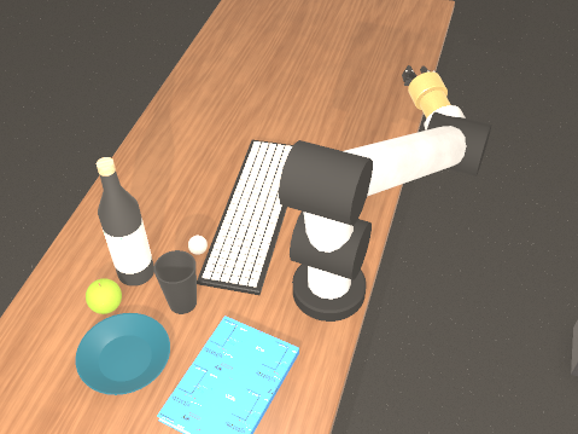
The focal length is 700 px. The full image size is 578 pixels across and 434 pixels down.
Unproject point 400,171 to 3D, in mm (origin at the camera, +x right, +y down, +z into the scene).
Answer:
(191, -79, 1213)

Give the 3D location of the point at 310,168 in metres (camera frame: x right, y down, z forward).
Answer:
(0.033, -0.073, 1.065)

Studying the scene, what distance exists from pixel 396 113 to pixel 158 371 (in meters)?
0.890

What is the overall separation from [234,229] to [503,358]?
113.1cm

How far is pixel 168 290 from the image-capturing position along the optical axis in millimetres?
1282

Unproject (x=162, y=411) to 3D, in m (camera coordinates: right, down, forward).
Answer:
(-0.218, 0.334, 1.191)

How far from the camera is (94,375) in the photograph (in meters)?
1.248

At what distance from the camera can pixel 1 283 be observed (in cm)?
240.9

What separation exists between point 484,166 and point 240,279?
165.9 centimetres

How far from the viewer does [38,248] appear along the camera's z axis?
2.516m

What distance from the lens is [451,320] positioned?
227.8cm

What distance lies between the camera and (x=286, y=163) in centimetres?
107.5

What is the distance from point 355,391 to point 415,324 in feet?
1.039

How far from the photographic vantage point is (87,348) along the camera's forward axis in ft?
4.200

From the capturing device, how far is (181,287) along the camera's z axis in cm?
127.2

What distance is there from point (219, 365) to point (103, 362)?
217mm

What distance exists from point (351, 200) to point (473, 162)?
476 mm

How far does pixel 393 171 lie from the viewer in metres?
1.195
